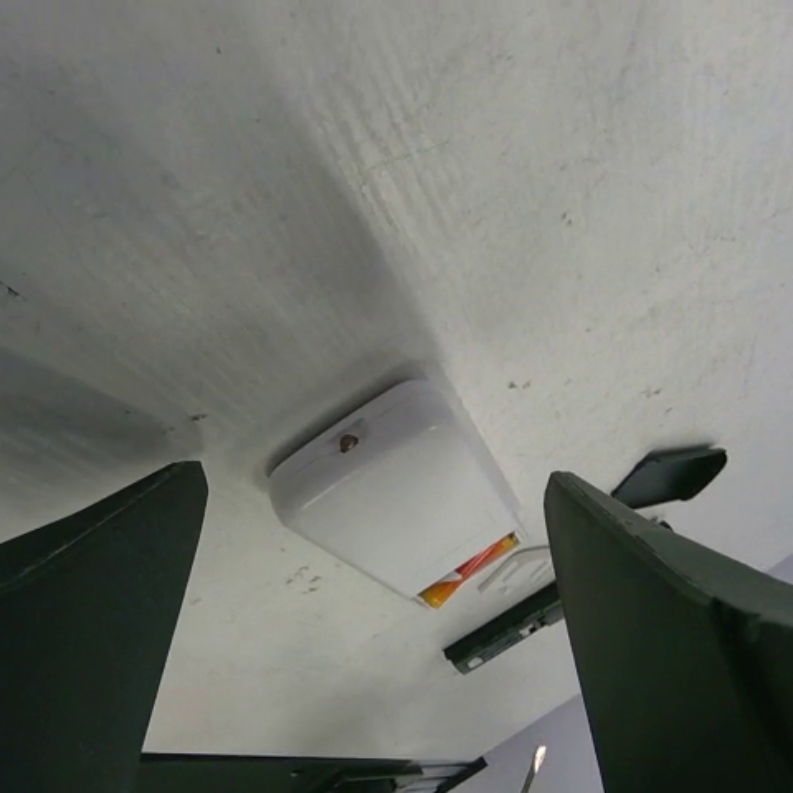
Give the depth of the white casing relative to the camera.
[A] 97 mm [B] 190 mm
B
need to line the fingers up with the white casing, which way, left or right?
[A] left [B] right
B
